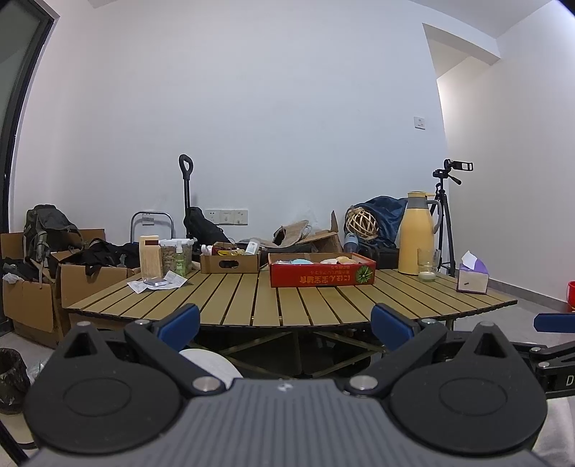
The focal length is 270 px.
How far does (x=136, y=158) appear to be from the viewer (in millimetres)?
1470

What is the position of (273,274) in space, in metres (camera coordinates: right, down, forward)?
(-0.037, 0.101, 0.778)

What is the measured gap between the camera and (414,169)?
1.615 m

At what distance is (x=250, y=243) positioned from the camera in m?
1.012

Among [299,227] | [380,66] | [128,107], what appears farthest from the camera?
[380,66]

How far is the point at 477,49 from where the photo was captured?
1665 mm

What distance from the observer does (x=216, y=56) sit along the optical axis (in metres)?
1.457

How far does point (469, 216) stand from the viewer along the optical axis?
2435 millimetres

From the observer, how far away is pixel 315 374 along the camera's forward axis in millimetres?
605

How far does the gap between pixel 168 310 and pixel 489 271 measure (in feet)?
9.304

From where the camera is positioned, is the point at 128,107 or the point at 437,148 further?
the point at 437,148

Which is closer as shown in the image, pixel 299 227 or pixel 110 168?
pixel 299 227

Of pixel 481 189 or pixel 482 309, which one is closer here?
pixel 482 309

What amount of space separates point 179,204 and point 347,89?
1302mm

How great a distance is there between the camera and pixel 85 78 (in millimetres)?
1348

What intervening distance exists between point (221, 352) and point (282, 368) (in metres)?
0.162

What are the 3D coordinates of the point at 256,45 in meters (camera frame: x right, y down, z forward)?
(-0.200, -1.329, 1.473)

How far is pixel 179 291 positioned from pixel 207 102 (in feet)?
4.229

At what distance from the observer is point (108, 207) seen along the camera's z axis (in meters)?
1.477

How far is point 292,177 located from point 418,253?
36.71 inches

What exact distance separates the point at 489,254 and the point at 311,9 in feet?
9.058

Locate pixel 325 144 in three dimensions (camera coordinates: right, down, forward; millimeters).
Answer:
(241, -582, 1565)

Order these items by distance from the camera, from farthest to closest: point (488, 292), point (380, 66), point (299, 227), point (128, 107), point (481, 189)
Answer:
point (481, 189) → point (380, 66) → point (128, 107) → point (299, 227) → point (488, 292)
